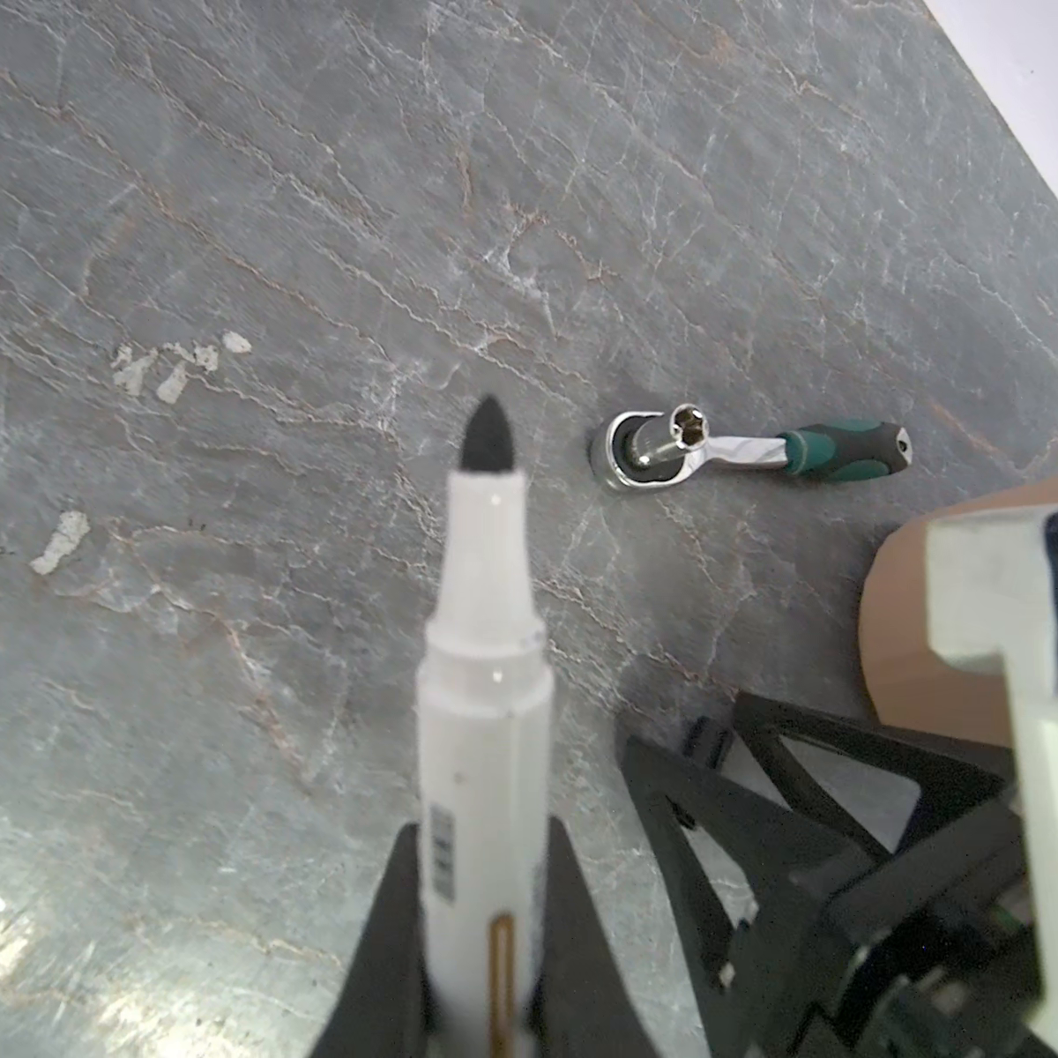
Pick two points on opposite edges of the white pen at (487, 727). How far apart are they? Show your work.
Real size: about 1.3 cm
Opposite edges: (418, 727), (551, 727)
Size in pixels = 551 - 418 = 133 px
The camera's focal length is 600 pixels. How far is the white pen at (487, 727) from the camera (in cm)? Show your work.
Depth = focal length * real size / size in pixels = 600 * 1.3 / 133 = 5.9 cm
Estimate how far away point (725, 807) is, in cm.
15.3
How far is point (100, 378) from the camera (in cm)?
16.2
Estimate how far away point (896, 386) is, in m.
0.28
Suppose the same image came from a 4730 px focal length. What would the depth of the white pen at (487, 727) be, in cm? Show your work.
Depth = focal length * real size / size in pixels = 4730 * 1.3 / 133 = 46.2 cm
